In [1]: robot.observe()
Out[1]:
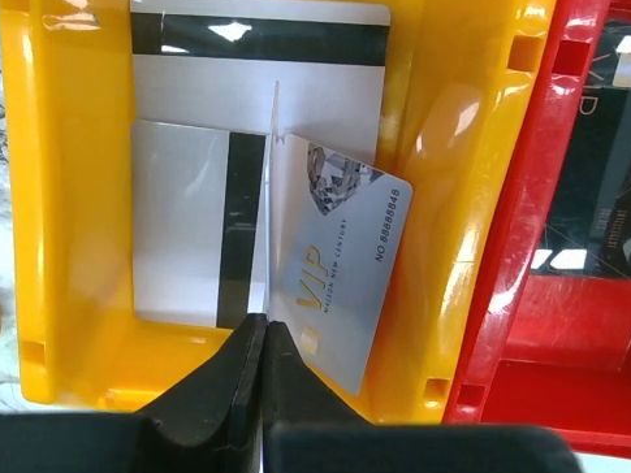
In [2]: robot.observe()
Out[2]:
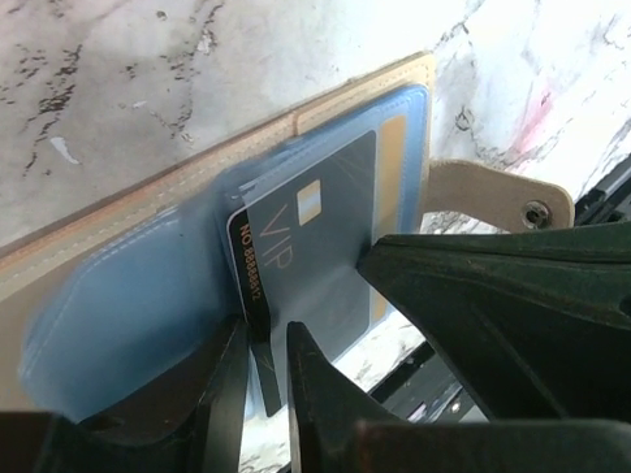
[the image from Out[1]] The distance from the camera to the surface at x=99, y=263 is 0.165 meters.
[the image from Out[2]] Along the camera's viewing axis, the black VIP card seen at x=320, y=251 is 0.151 meters out.
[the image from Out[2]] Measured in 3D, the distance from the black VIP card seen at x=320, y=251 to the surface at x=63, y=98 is 0.082 meters.
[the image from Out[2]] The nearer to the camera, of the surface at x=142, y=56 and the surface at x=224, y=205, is the surface at x=142, y=56.
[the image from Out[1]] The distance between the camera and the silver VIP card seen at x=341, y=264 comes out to 0.176 meters.
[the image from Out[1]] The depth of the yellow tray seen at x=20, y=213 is 0.122 meters.
